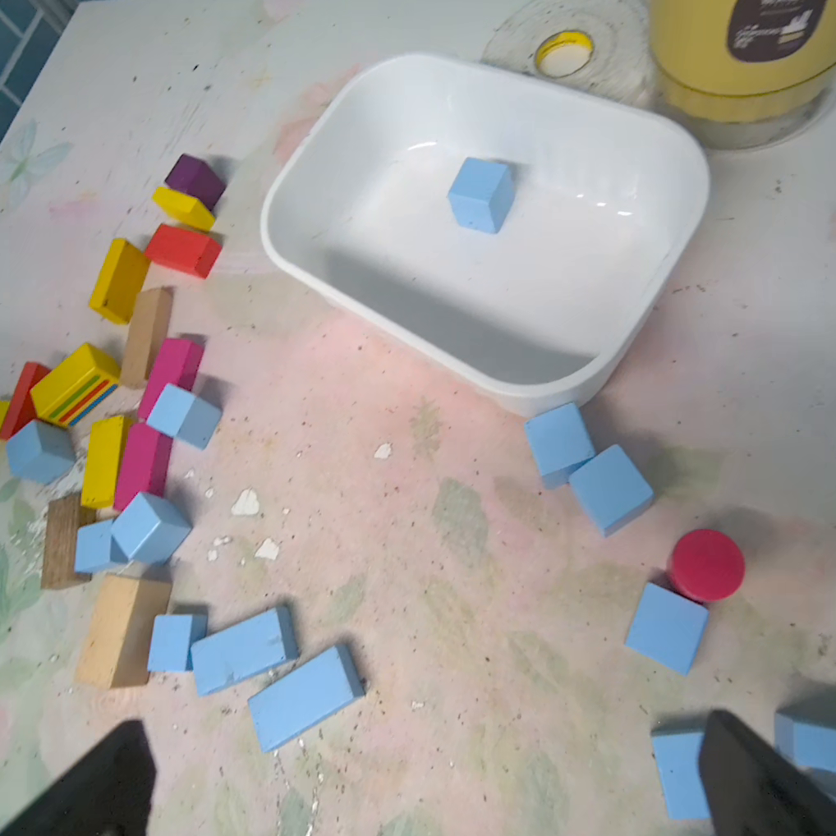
Q: Okay so which is closer to the fingers, the white dish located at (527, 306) or the small cube located at (614, 494)?
A: the small cube
Q: Okay so which is closer to the fingers, the red disc or the light blue cube located at (483, 186)?
A: the red disc
